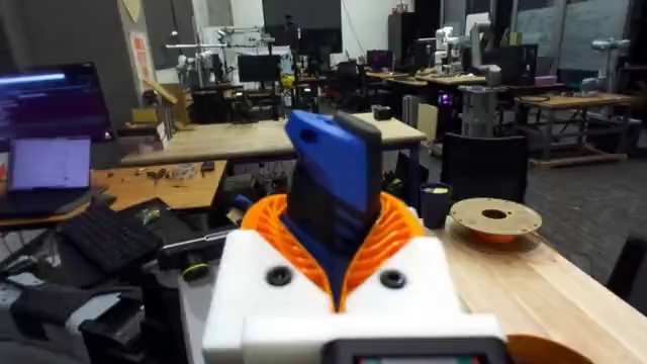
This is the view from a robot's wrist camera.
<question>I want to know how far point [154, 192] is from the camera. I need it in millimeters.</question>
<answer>1606</answer>
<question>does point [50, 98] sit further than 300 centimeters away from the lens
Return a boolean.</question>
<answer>false</answer>
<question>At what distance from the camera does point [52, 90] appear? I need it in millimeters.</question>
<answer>1652</answer>
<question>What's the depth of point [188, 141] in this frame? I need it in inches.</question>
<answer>97.4</answer>
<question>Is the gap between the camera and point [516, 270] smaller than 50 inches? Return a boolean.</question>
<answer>true</answer>
